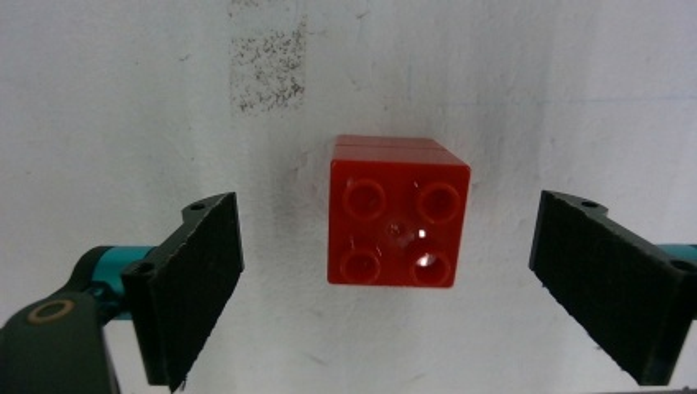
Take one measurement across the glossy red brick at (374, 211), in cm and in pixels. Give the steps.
Physical size ≈ 3.0 cm
Edges: (328, 209), (461, 215)
Size in the image = √((461 − 328)² + (215 − 209)²) = 133 px
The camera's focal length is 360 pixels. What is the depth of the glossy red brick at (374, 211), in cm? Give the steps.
Depth = focal length × physical size ÷ size in the image = 360 × 3.0 ÷ 133 = 8.1 cm
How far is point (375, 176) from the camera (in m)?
0.08
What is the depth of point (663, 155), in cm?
12.1
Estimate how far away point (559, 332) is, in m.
0.14
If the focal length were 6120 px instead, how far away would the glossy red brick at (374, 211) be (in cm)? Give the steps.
Depth = focal length × physical size ÷ size in the image = 6120 × 3.0 ÷ 133 = 138.0 cm
